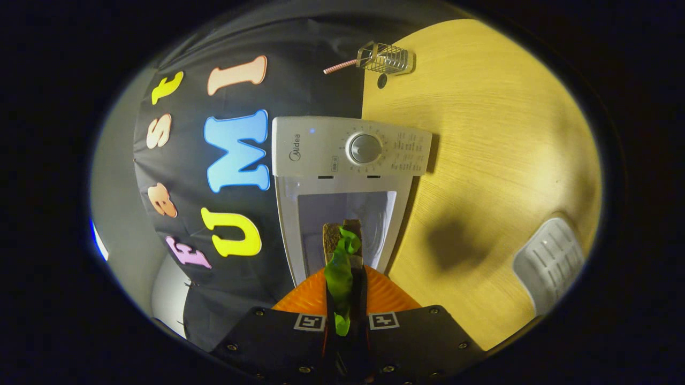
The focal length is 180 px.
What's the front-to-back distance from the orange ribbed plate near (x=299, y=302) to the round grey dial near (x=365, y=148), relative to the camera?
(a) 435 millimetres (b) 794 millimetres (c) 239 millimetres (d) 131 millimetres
(d)
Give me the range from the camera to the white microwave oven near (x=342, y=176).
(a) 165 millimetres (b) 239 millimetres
(b)
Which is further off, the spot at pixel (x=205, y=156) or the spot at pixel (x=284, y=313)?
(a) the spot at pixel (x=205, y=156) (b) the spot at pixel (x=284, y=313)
(a)
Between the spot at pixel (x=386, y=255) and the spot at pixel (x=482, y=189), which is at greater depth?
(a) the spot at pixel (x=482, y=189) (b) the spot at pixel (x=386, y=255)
(b)
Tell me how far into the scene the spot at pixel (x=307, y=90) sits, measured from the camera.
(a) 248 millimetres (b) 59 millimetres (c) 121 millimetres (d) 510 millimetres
(d)
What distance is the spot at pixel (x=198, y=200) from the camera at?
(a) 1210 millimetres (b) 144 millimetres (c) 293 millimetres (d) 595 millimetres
(d)
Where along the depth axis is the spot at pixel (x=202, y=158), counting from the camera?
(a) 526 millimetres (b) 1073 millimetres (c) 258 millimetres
(a)
